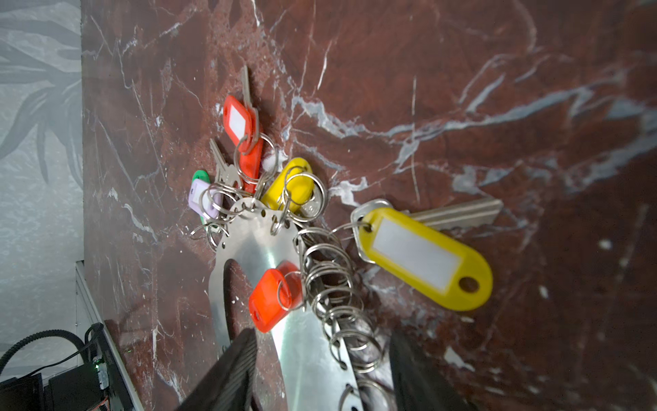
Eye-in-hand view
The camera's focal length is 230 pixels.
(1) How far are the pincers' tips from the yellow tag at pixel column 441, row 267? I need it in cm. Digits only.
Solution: 5.5
